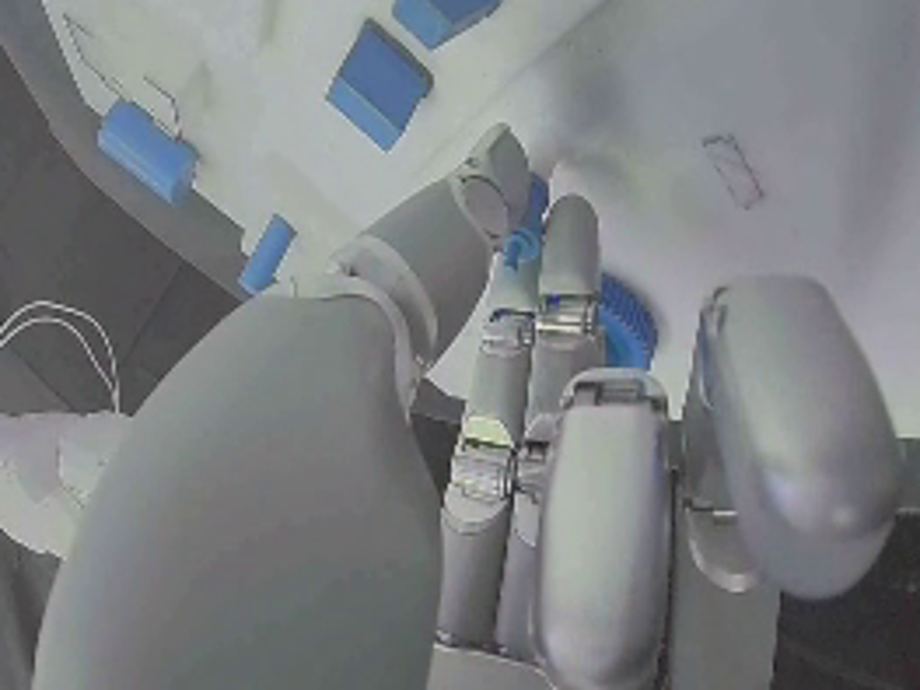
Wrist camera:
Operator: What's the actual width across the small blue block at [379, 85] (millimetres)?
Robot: I'd say 20 millimetres.
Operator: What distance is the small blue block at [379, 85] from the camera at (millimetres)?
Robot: 112 millimetres from the camera.
